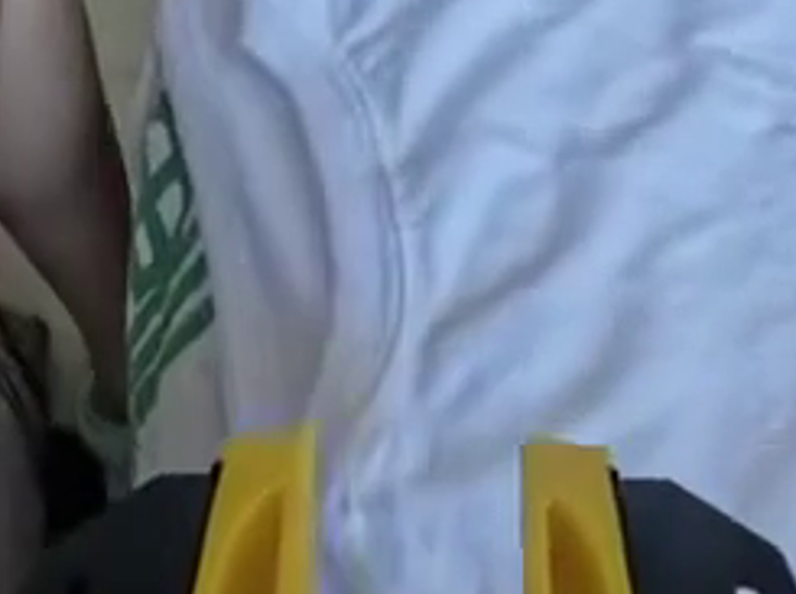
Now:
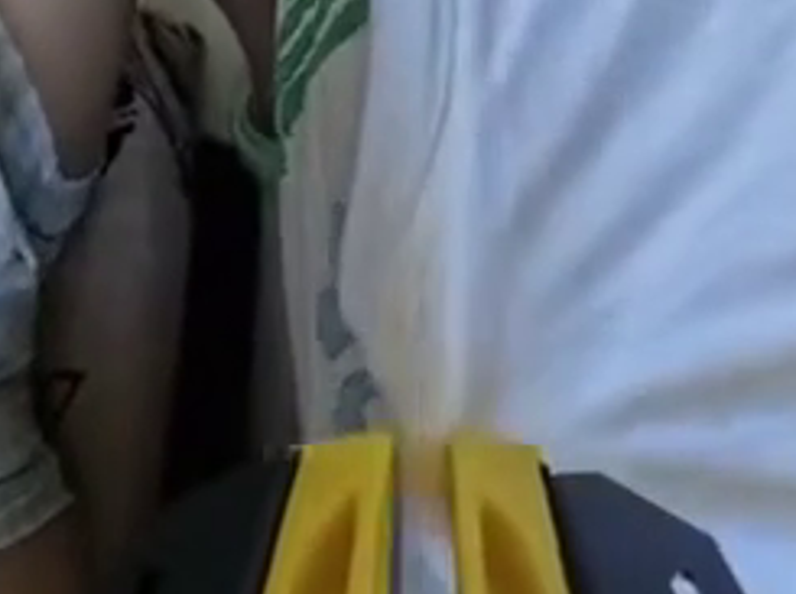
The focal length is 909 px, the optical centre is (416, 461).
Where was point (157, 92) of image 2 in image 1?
[10, 384]
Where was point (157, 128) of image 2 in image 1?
[11, 417]
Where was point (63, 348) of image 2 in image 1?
out of view
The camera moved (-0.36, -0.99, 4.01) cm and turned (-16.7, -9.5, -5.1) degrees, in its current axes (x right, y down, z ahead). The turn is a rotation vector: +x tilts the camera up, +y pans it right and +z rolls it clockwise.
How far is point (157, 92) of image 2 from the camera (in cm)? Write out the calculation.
Match in image 1: (10, 384)
Lens distortion: too large to triangulate
Estimated depth: about 64.7 cm
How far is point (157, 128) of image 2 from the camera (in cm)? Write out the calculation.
Match in image 1: (11, 417)
Lens distortion: too large to triangulate
Estimated depth: about 63.5 cm
